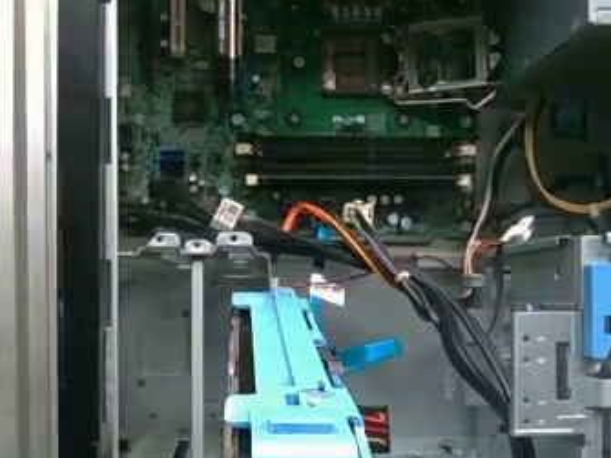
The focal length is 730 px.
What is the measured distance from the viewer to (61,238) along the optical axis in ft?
1.064

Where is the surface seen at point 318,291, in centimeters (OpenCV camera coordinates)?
(0.7, 3.9, 45.1)

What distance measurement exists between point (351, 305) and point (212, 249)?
0.187 m

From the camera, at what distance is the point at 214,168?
49.5 cm

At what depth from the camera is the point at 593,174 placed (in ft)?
1.748

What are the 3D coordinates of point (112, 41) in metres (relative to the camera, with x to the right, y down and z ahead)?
(-0.091, -0.088, 0.342)

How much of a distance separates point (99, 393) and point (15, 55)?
29.3 cm

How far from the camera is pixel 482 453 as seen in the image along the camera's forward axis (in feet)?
1.610

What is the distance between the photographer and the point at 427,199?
507 mm

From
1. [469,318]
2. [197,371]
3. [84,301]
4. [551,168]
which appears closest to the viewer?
[84,301]

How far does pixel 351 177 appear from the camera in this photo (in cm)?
48.9

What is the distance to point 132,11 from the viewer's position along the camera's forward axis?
49.8 centimetres

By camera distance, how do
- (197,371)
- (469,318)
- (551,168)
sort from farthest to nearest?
(551,168)
(469,318)
(197,371)

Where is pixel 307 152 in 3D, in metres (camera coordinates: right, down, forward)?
(0.000, -0.050, 0.494)

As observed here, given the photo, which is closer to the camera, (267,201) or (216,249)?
(216,249)

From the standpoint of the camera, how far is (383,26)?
1.690ft

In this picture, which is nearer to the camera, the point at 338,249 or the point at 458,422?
the point at 338,249

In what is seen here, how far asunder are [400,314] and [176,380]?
0.165 metres

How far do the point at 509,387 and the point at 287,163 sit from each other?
21.1 centimetres

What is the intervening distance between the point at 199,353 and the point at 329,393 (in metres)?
0.229

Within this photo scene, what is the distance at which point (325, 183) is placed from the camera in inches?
19.22

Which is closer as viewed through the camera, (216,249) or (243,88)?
(216,249)

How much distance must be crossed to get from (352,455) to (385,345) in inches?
9.01
